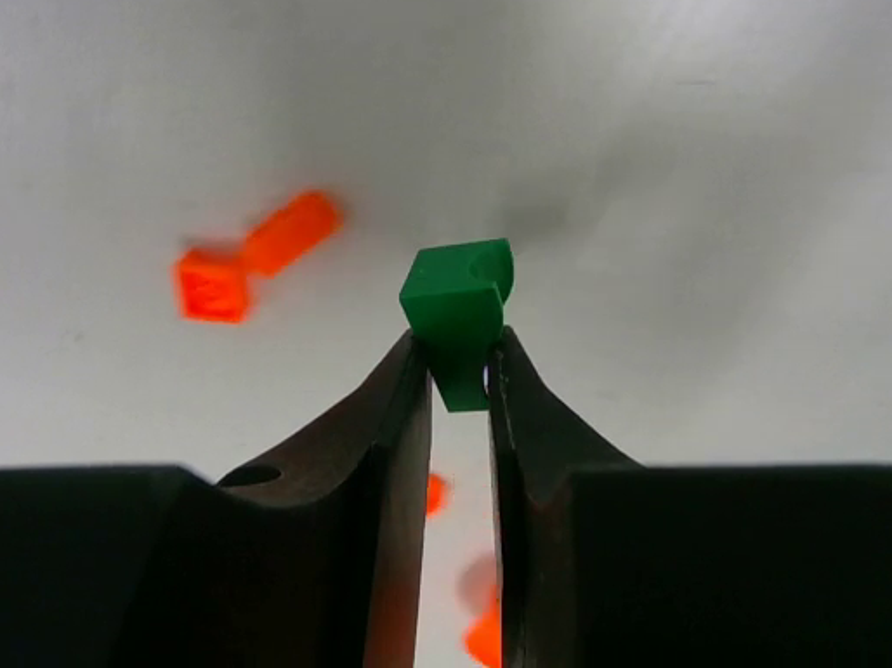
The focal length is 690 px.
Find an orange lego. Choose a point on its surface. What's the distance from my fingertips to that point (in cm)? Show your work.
Where the fingertips would meet: at (461, 345), depth ≈ 14.9 cm
Orange lego: at (311, 217), depth ≈ 16.1 cm
Ahead = object depth - fingertip depth = 16.1 - 14.9 = 1.2 cm
Right of the fingertips ≈ -3.6 cm
Down from the fingertips ≈ -2.8 cm
Straight-line distance = √(ahead² + right² + down²) = √(1.2² + (-3.6)² + (-2.8)²) = 4.7 cm
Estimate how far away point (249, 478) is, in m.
0.07
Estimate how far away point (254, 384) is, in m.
0.20
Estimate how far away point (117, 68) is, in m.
0.15
